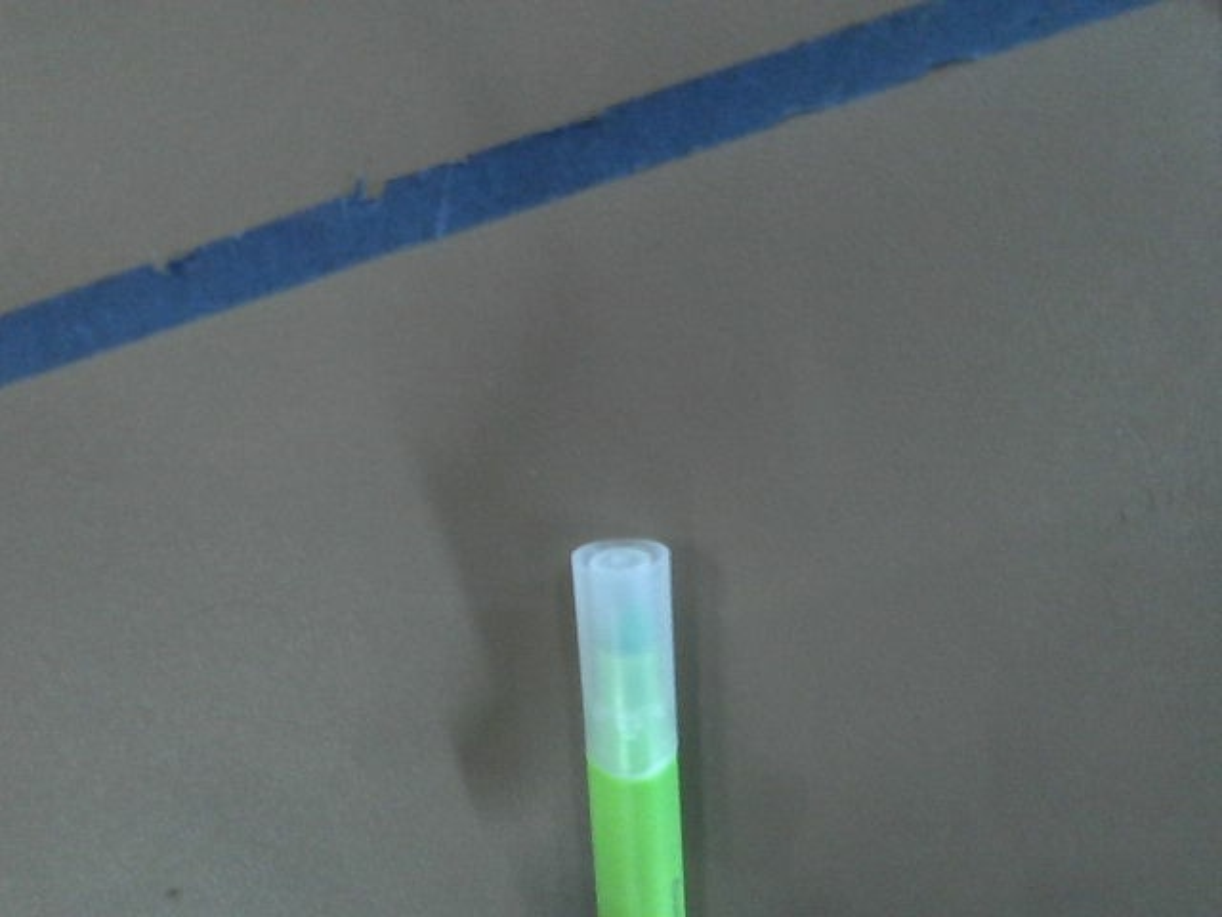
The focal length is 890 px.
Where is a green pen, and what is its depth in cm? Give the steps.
Position in the image: (636, 763)
Edges: (585, 731), (677, 726)
Size in the image = √((677 - 585)² + (731 - 726)²) = 92 px
Physical size ≈ 1.5 cm
Distance from the camera = focal length × physical size / size in the image = 890 × 1.5 / 92 = 14.5 cm
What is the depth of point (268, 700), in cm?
15.6
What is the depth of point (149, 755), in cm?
15.7
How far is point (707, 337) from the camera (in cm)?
14.3
